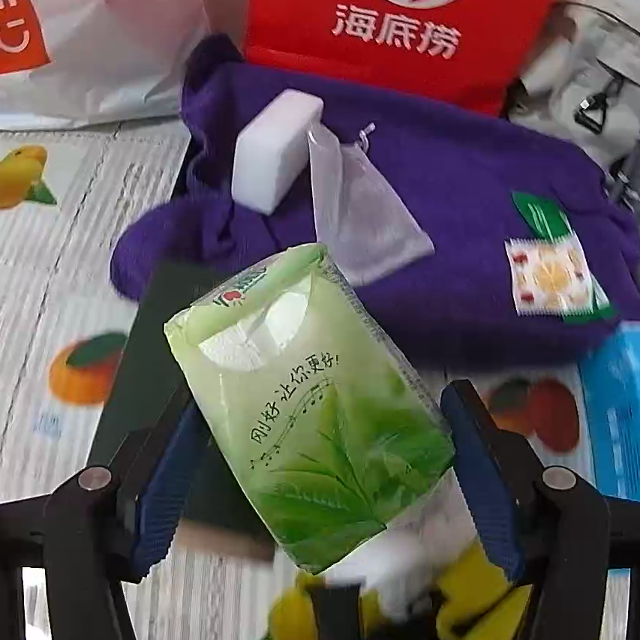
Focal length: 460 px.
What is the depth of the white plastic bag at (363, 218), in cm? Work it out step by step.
Physical size ≈ 10.7 cm
Endpoints: (315, 124), (391, 272)
Apparent size = √((391 − 315)² + (272 − 124)²) = 166 px
Distance from the camera = focal length × physical size / apparent size = 460 × 10.7 / 166 = 29.7 cm
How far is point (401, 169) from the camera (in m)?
0.35
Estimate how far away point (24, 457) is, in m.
0.19
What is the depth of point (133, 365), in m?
0.17
